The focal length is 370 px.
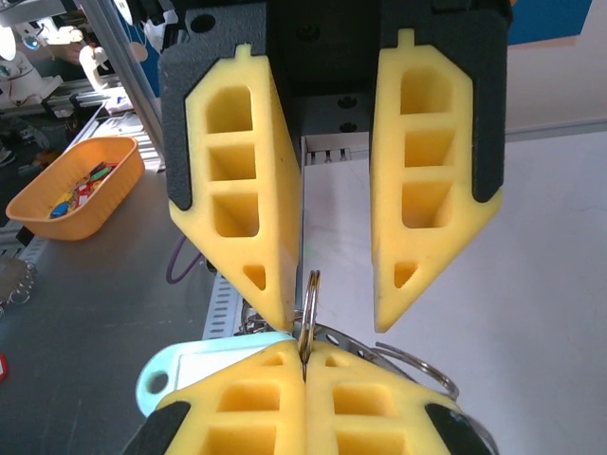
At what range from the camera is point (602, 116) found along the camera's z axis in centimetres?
73.9

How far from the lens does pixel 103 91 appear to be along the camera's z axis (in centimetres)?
107.4

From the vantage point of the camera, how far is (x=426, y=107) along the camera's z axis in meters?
0.087

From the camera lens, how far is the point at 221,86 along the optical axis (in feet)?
0.280

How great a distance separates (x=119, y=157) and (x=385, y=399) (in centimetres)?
83.0

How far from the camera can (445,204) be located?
0.273ft

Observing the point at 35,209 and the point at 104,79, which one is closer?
the point at 35,209

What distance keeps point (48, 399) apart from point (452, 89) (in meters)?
0.559

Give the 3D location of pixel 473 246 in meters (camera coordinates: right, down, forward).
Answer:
(0.238, 0.027, 0.514)

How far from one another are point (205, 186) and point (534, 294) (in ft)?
1.590

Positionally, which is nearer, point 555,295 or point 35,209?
point 555,295

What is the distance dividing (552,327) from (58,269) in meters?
0.713

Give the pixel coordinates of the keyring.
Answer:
(310, 299)

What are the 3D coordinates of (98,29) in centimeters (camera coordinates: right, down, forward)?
(-33.8, -32.8, 61.2)

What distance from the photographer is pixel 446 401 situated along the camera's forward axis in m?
0.065

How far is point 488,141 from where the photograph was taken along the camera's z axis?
0.253 ft

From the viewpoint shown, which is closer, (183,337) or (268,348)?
(268,348)

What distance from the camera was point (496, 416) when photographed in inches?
14.42
